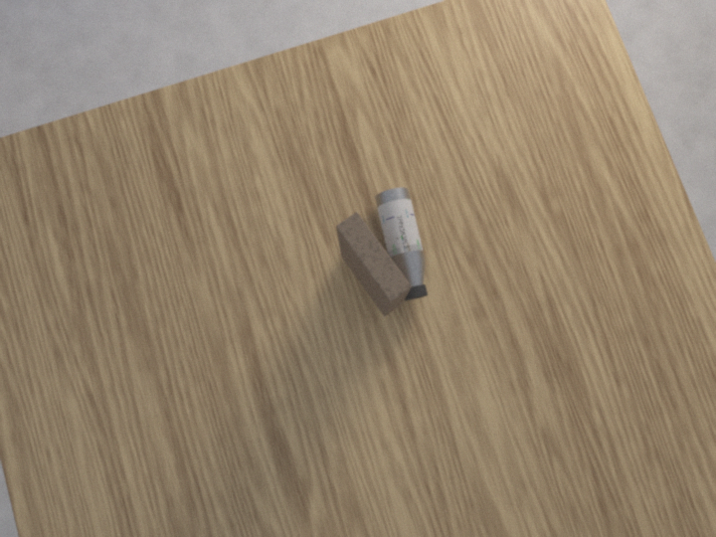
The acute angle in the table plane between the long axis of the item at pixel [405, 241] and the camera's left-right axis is 78 degrees.
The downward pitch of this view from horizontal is 81 degrees.
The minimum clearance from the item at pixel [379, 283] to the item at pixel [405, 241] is 0.4 centimeters.
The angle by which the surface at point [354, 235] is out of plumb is 90 degrees.
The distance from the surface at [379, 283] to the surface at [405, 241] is 15.6 centimeters.
